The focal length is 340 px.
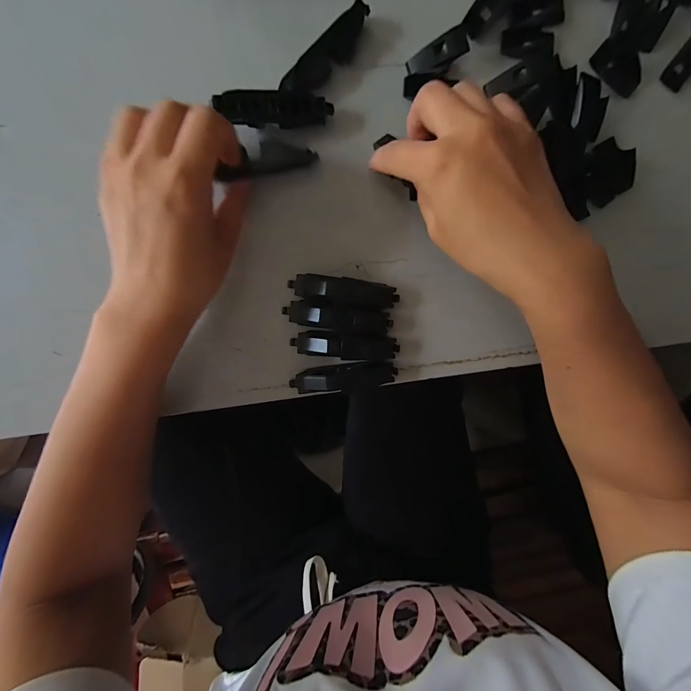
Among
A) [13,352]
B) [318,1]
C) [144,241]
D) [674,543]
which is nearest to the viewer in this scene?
[144,241]

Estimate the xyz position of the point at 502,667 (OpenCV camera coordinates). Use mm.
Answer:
(89, 183, 190)

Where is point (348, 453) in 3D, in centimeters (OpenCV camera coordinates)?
(0.4, 14.2, 44.3)

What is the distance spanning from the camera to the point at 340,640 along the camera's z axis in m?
0.22

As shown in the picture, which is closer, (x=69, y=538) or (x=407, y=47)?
(x=69, y=538)

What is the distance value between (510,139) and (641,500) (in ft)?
0.79

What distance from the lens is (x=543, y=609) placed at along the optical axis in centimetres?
58.3

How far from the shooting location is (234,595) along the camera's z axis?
386 mm

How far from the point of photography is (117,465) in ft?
0.69

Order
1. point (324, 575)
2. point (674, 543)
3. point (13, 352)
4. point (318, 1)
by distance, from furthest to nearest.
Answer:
point (324, 575) → point (13, 352) → point (318, 1) → point (674, 543)

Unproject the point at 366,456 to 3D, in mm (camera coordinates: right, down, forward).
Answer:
(27, 141, 428)

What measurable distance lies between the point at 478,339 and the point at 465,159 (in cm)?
14.4

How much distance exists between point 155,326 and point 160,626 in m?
0.60

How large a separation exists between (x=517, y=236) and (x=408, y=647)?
25.7 cm

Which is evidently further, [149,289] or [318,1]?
[318,1]

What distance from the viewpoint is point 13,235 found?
0.828ft

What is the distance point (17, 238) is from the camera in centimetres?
25.4

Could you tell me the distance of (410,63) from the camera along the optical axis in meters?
0.24

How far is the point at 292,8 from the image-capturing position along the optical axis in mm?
233

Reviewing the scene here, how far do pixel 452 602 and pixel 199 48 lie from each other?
43.2 cm

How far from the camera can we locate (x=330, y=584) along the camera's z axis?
34.1 cm

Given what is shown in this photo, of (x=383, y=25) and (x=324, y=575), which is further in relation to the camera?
(x=324, y=575)

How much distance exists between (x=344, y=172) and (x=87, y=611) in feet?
1.07
